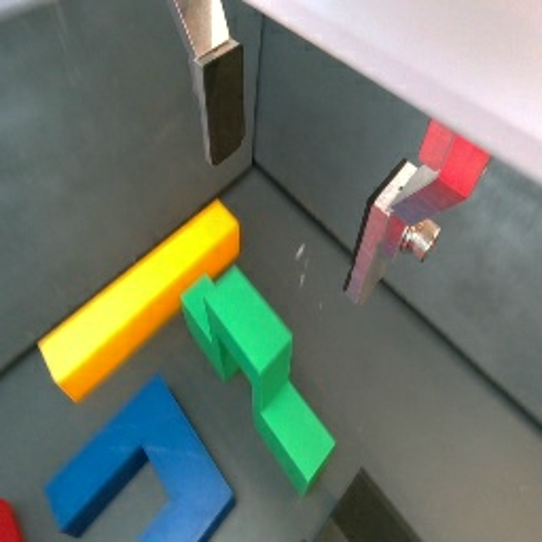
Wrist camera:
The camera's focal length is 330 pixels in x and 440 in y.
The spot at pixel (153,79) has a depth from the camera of 0.370 metres.
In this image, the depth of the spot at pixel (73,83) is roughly 0.327 metres.
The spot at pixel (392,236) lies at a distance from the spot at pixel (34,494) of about 0.311 metres.
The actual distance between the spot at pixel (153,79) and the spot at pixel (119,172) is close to 0.089 metres.
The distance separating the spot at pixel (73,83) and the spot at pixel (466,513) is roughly 0.458 metres.
